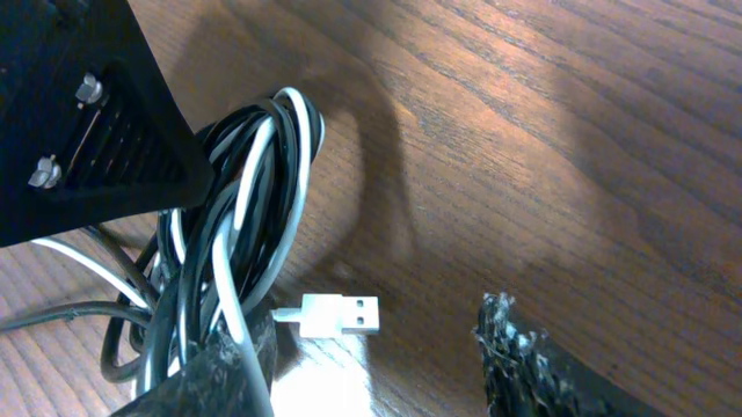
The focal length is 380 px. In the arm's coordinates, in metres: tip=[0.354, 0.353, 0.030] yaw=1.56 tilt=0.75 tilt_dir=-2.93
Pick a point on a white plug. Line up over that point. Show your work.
White plug: pixel (339, 313)
Where the gripper would land: (387, 339)
Offset right in the picture: about -0.015 m
Offset up in the picture: about 0.009 m
Picture right, in the arm's axes = (cos(yaw), sin(yaw)) = (cos(1.56), sin(1.56)) = (0.011, 1.000)
Picture up, in the arm's axes = (-sin(yaw), cos(yaw)) = (-1.000, 0.011)
Move = offset right * picture right + offset up * picture up = -0.015 * (0.011, 1.000) + 0.009 * (-1.000, 0.011) = (-0.009, -0.015) m
Target = tip + move = (0.354, 0.353) + (-0.009, -0.015) = (0.345, 0.338) m
Length of the move = sqrt((-0.009)^2 + (-0.015)^2) = 0.017 m
Already lined up (within 0.02 m)? 0.017 < 0.02, so yes
